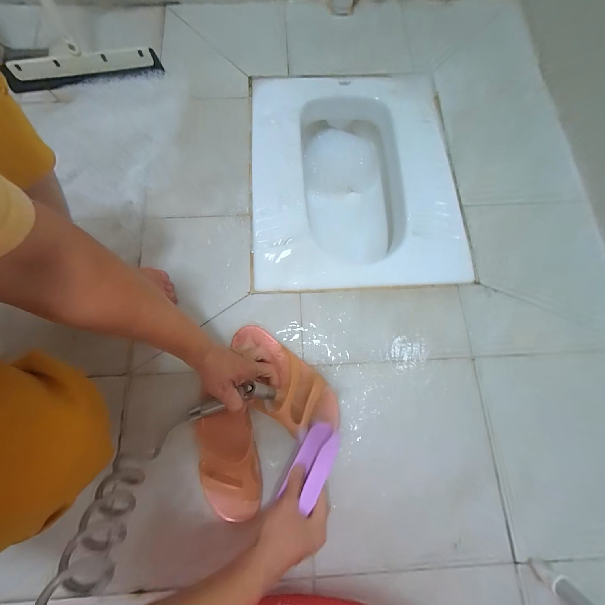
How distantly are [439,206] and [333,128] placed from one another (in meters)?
0.345

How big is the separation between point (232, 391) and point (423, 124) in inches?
27.72

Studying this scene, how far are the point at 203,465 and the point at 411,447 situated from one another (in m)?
0.335

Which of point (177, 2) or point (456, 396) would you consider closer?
point (456, 396)

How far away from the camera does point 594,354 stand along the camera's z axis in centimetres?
45.6

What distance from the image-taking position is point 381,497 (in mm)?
407

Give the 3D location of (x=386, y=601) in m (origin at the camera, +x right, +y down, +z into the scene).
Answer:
(0.121, 0.434, 0.373)

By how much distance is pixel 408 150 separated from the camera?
2.017ft

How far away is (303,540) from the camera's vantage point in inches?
11.39

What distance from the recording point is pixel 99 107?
568mm

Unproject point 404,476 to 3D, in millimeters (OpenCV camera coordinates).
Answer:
(166, 282, 416)

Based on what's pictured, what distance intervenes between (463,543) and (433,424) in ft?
0.562

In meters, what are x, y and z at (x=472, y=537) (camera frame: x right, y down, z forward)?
(0.262, 0.363, 0.397)

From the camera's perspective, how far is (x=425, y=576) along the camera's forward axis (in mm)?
387

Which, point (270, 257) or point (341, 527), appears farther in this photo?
point (270, 257)

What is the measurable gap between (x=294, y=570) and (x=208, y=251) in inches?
21.73

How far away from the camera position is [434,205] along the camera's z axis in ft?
1.772

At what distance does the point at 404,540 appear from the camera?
393mm

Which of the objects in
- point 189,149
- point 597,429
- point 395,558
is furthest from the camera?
point 189,149

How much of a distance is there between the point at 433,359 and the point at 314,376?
21.7 cm

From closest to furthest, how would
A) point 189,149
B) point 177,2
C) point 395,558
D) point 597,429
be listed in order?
point 395,558 < point 597,429 < point 189,149 < point 177,2

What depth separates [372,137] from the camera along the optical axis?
657 mm

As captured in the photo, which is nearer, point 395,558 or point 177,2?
point 395,558
